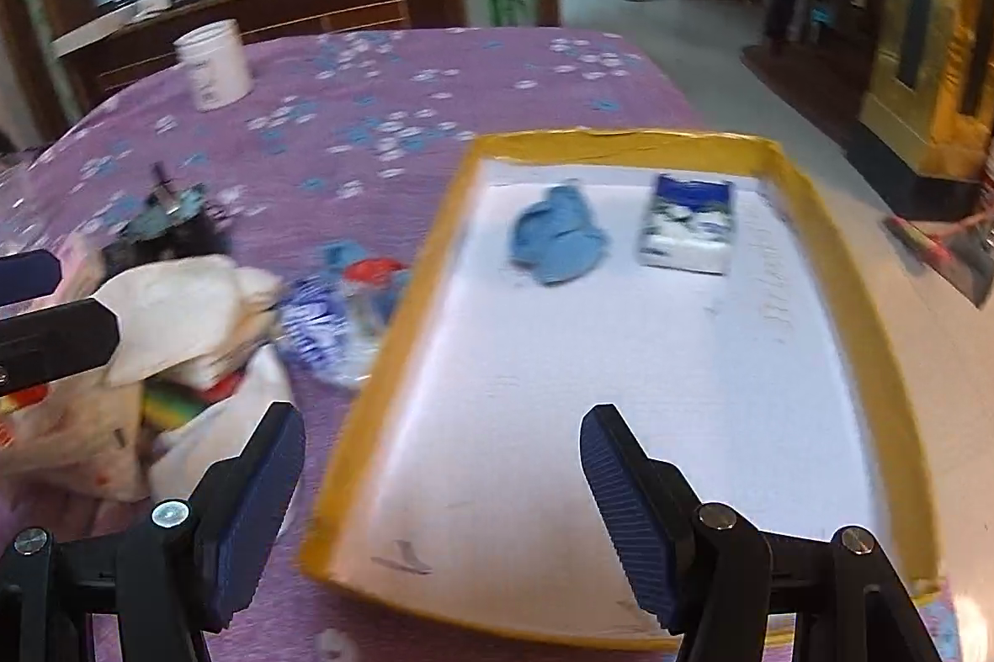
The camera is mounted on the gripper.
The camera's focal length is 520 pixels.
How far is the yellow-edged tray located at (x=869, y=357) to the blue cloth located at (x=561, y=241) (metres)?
About 0.180 metres.
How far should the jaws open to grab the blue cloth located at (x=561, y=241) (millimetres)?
About 56 millimetres.
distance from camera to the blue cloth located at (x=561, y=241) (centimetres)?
About 28.4 centimetres.
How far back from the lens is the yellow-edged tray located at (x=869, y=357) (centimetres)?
About 18.1 centimetres.
